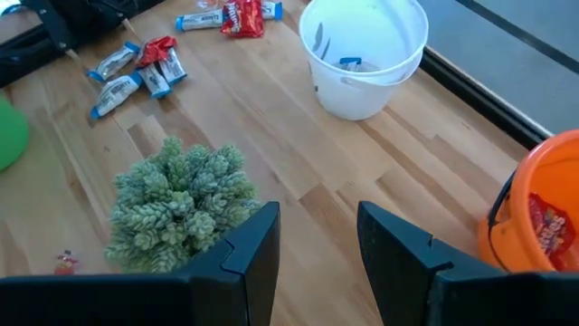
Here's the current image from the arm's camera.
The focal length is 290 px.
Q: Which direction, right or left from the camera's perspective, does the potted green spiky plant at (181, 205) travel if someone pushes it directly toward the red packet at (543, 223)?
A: Right.
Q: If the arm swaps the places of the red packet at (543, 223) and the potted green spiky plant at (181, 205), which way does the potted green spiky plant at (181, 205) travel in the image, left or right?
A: Right.
